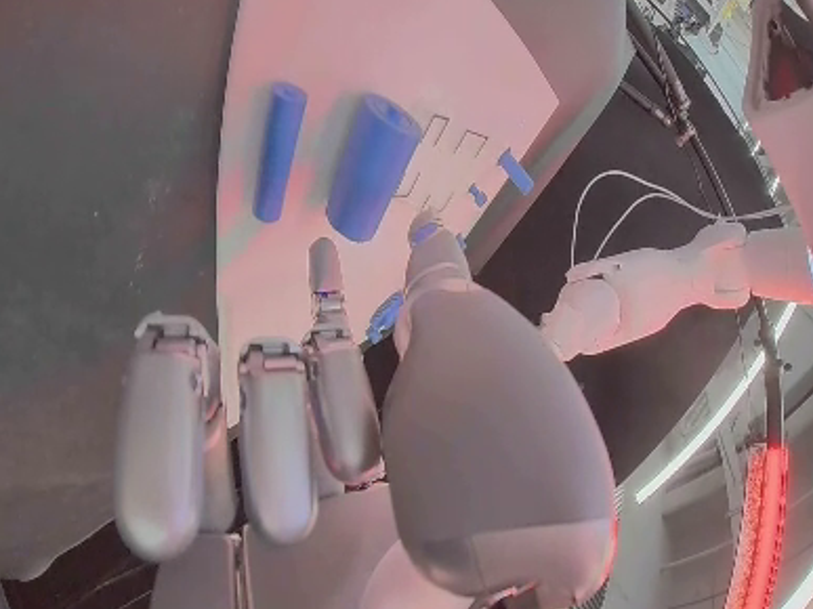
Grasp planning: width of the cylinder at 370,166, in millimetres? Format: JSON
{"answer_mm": 34}

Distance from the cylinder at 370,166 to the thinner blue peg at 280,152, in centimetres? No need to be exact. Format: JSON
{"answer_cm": 5}

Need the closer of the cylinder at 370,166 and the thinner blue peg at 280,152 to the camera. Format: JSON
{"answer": "thinner blue peg"}

